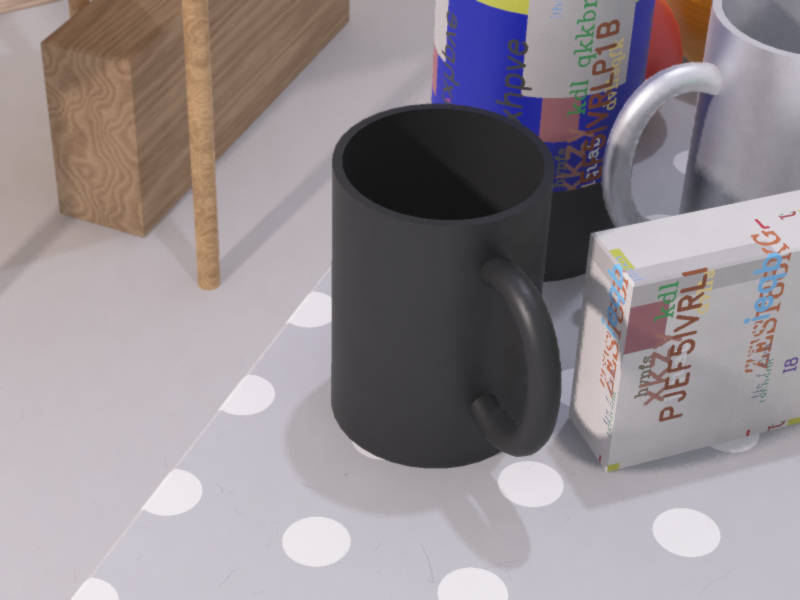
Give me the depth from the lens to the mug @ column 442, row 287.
roughly 49.6 cm
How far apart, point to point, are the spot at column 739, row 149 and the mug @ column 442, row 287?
roughly 13.2 cm
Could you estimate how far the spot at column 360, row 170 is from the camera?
roughly 53.1 cm
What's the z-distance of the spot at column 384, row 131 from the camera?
roughly 53.1 cm
